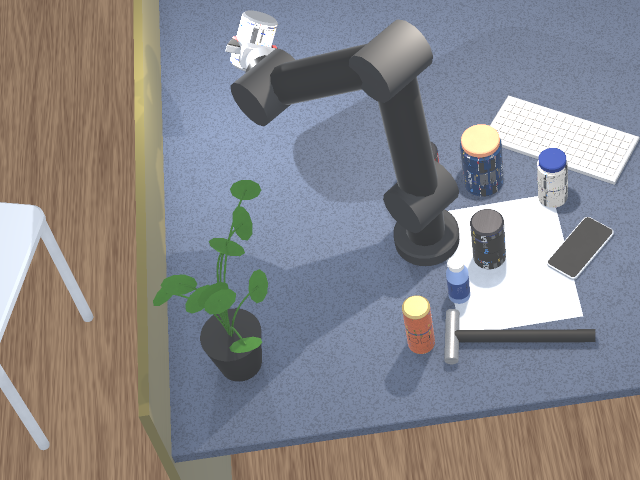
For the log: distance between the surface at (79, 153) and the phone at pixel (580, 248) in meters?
1.78

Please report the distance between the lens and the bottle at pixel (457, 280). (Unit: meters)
2.73

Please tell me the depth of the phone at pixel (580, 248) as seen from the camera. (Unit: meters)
2.82

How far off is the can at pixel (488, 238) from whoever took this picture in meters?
2.74

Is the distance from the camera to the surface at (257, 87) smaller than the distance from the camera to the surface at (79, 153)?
yes

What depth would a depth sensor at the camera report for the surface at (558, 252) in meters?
2.82

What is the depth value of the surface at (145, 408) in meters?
2.54

